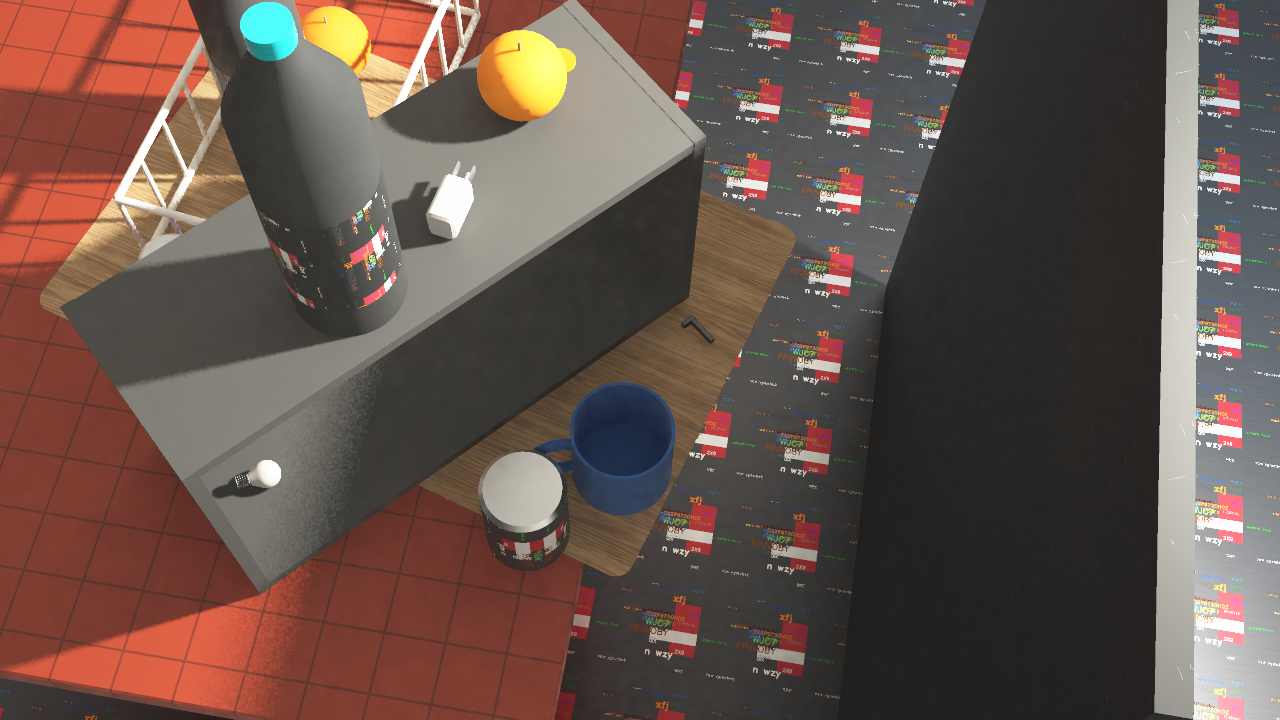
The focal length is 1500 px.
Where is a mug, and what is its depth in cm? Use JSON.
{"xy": [619, 447], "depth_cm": 137.2}
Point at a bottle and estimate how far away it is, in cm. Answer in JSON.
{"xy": [314, 176], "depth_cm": 92.4}
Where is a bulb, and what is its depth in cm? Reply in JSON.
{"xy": [260, 475], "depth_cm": 131.9}
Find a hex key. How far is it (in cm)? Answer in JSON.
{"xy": [698, 327], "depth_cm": 142.5}
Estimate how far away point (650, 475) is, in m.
1.278
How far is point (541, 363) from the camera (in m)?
1.399
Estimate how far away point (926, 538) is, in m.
1.610
